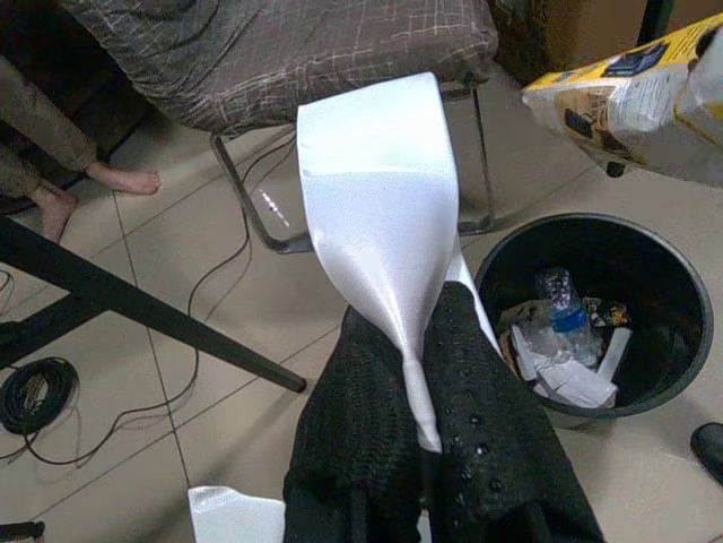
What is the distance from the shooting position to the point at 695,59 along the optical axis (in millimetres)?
227

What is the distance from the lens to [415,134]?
0.271 ft

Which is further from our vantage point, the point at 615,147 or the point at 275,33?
the point at 275,33

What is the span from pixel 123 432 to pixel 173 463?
13.1cm

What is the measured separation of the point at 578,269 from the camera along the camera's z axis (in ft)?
2.08

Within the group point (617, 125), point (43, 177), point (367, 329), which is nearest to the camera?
point (367, 329)

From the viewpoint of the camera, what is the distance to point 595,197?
0.83 metres

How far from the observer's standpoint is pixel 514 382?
0.212ft

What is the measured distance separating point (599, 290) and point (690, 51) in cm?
46.3

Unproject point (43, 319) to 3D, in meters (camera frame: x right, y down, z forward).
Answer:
(-0.279, 0.039, 0.396)

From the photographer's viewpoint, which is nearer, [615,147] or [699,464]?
[615,147]

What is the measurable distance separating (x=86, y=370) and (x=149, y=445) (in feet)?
0.78

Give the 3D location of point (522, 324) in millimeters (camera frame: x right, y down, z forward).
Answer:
(226, 73, 667)

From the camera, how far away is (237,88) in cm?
59.2

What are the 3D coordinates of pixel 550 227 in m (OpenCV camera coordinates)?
(0.231, -0.058, 0.577)

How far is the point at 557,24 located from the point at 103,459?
1.13 meters

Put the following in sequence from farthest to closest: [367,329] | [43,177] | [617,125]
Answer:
1. [43,177]
2. [617,125]
3. [367,329]

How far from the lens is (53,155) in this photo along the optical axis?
1.05 metres

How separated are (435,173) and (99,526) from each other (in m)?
0.99

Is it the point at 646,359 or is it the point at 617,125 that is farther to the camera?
the point at 646,359

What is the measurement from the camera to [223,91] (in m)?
0.60

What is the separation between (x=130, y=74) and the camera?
56.8cm

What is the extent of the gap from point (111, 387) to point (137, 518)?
258mm
